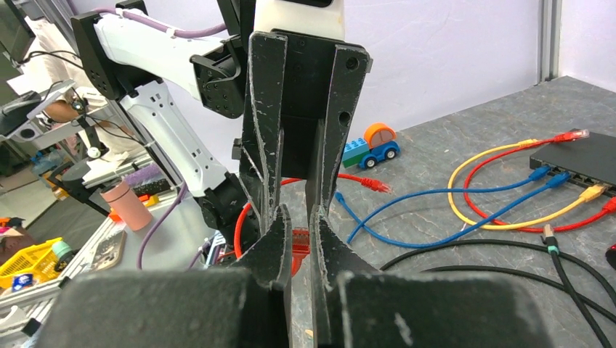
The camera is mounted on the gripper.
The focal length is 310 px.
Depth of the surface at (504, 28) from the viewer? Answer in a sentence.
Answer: From where the picture was taken, the surface at (504, 28) is about 72.3 cm away.
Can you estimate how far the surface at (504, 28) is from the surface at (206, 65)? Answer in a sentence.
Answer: The vector from the surface at (206, 65) to the surface at (504, 28) has a length of 73.2 cm.
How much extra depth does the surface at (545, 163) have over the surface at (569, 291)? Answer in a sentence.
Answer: How much farther the surface at (545, 163) is than the surface at (569, 291) from the camera: 15.0 cm.
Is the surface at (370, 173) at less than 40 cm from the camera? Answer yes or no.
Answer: no
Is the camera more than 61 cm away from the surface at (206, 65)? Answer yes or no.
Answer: no
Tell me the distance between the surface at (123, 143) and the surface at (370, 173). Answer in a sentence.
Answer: The direct distance between the surface at (123, 143) and the surface at (370, 173) works out to 113.5 cm.
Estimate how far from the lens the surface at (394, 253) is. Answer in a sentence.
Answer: The surface at (394, 253) appears at a camera distance of 48.0 cm.
